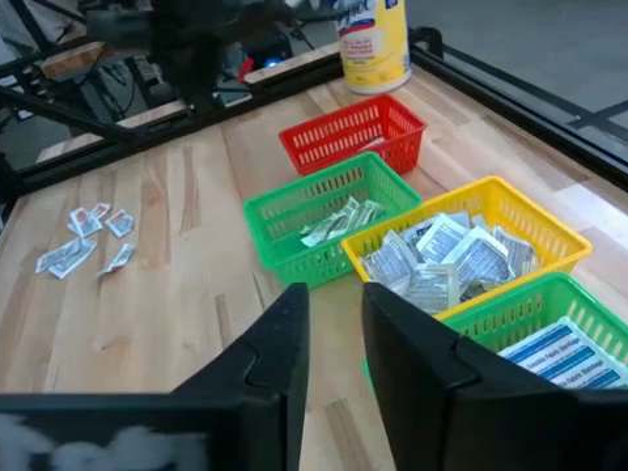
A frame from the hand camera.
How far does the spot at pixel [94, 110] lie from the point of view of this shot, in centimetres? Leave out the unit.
159.6
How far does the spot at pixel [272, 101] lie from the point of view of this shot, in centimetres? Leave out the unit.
72.6
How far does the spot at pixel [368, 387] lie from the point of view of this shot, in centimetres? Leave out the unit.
31.2
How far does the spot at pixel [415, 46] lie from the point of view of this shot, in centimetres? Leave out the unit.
70.9
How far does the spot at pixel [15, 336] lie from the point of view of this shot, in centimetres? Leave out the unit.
45.0
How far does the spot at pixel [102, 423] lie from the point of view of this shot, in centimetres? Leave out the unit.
3.4
